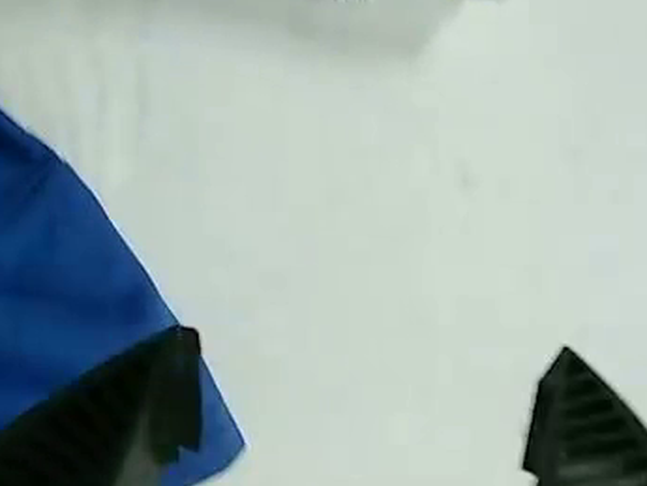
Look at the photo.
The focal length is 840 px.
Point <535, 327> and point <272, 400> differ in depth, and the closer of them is point <272, 400>.
